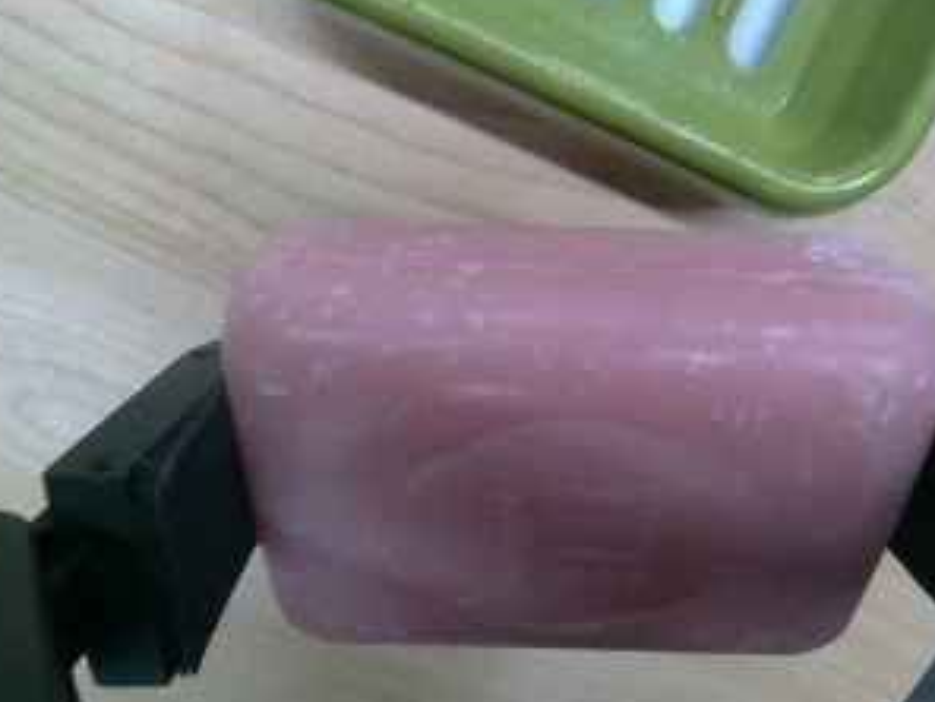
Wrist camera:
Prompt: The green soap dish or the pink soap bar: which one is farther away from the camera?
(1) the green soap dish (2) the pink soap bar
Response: (1)

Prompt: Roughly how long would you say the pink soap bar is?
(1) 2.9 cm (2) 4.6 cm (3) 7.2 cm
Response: (3)

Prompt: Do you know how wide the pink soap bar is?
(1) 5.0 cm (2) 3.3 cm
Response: (1)

